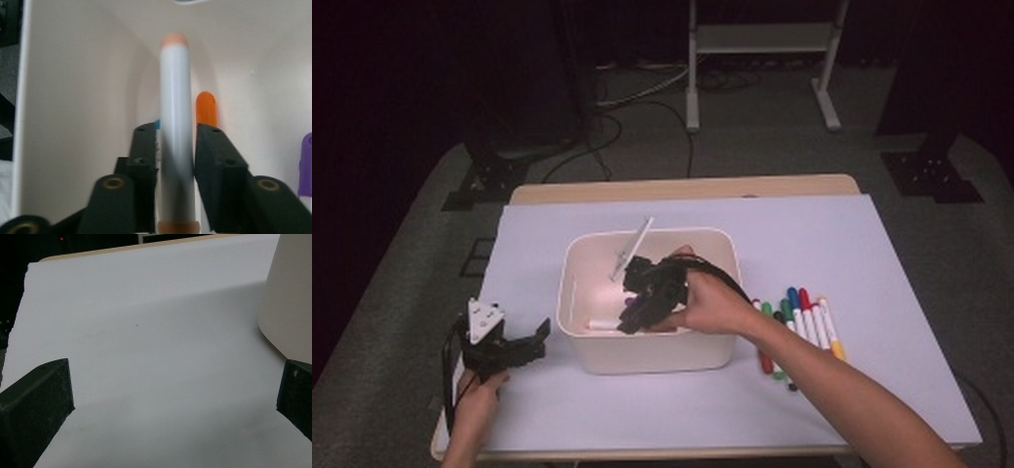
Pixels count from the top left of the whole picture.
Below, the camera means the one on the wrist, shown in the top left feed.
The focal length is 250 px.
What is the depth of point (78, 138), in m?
0.095
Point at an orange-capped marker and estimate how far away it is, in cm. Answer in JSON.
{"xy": [206, 109], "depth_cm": 18.9}
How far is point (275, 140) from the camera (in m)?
0.187
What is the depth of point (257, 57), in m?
0.192
